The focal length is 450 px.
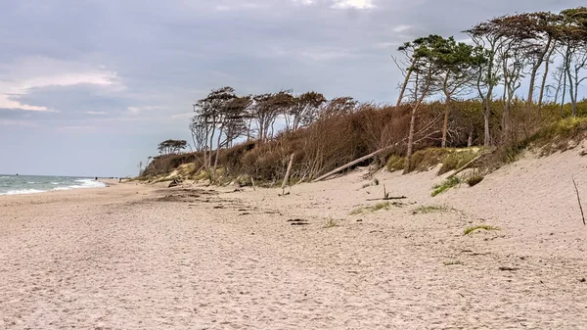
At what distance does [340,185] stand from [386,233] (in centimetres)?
1469

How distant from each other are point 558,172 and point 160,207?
1473cm

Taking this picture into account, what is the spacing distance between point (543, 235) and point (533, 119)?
1062 centimetres

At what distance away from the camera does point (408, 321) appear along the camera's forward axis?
14.4 ft

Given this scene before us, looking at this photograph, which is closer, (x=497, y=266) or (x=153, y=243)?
(x=497, y=266)

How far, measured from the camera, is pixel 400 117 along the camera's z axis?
93.4ft

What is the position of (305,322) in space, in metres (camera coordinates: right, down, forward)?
(0.12, 1.56, 4.45)

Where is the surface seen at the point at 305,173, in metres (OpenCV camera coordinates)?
(0.84, 0.61, 30.92)

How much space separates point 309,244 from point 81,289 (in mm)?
4598

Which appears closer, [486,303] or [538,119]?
[486,303]

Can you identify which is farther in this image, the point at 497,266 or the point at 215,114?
the point at 215,114

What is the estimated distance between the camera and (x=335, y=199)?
19453 mm

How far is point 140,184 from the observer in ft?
216

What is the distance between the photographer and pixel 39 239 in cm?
1044

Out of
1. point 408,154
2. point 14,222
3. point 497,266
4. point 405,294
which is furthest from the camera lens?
point 408,154

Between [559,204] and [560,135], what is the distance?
5196 mm

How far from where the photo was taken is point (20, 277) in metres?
6.54

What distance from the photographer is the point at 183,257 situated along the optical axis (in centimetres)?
796

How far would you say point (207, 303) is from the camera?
5145mm

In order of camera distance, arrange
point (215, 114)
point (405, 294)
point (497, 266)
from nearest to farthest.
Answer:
point (405, 294), point (497, 266), point (215, 114)

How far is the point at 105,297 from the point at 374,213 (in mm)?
9228

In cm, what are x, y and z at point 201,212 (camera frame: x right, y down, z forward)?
(-338, 175, 1641)

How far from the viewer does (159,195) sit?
3120cm
